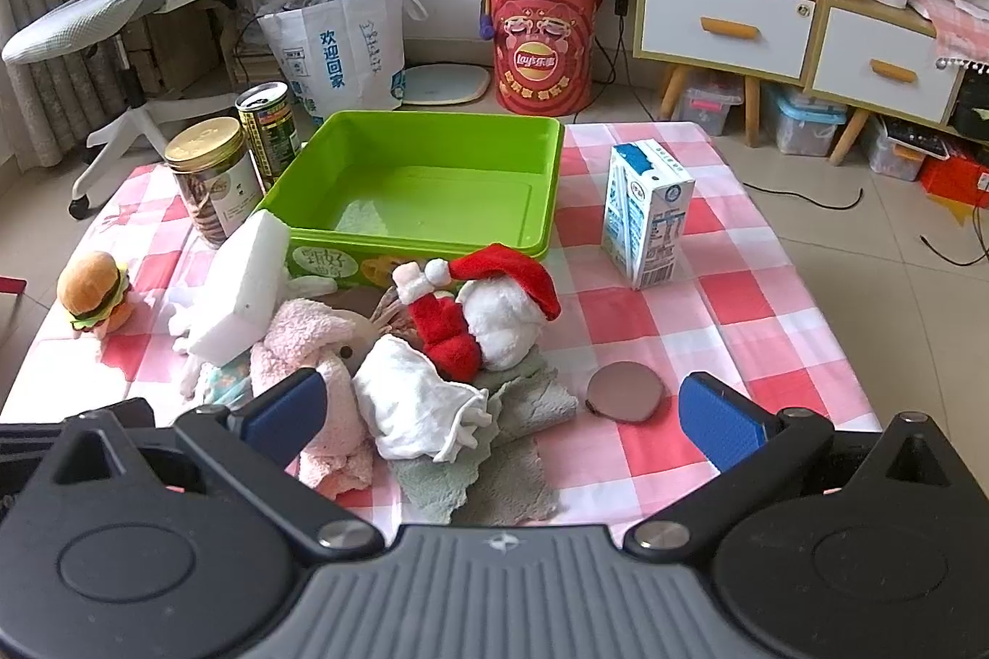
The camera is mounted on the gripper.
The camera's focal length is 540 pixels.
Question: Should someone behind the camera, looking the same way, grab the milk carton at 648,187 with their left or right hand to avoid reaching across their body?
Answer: Right.

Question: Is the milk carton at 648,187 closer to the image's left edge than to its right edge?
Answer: No.

